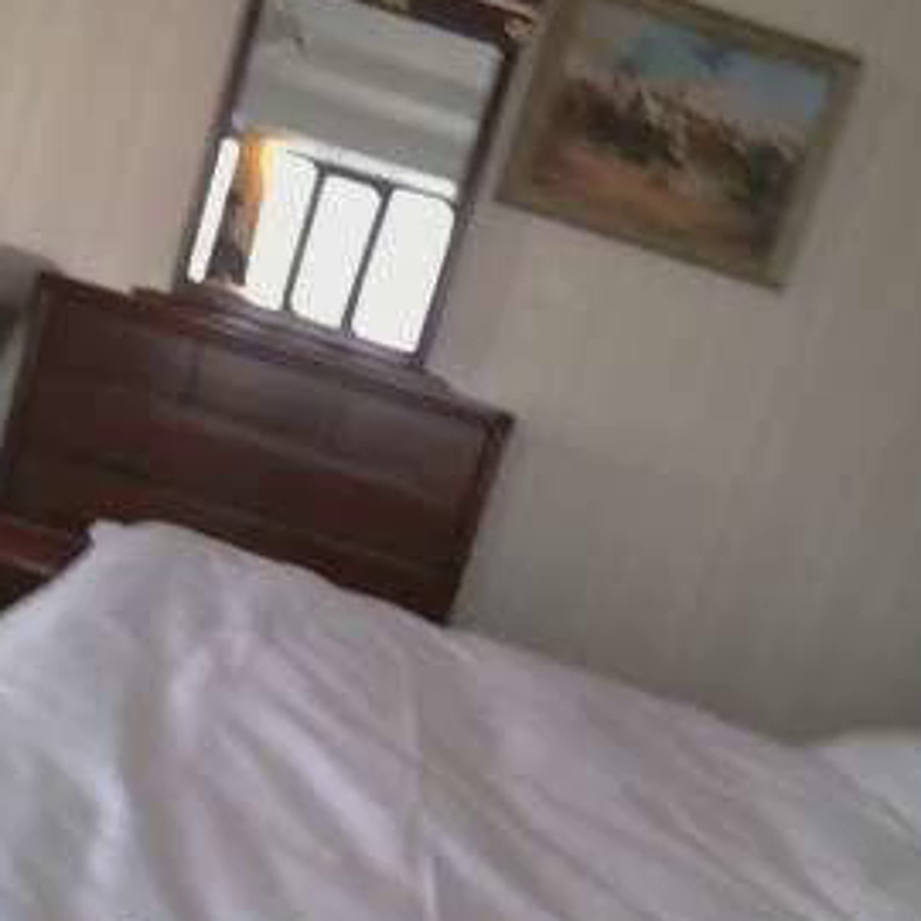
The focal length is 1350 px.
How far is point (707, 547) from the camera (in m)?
3.71
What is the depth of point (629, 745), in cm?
141.7
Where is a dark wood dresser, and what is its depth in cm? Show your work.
Pixel: (158, 407)
Edges: (18, 388), (482, 500)
Size in the image = √((482 − 18)² + (500 − 388)²) = 477 px
Real size ≈ 113.6 cm
Distance = focal length × real size / size in the image = 1350 × 113.6 / 477 = 321.5 cm
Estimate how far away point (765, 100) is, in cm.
346.1
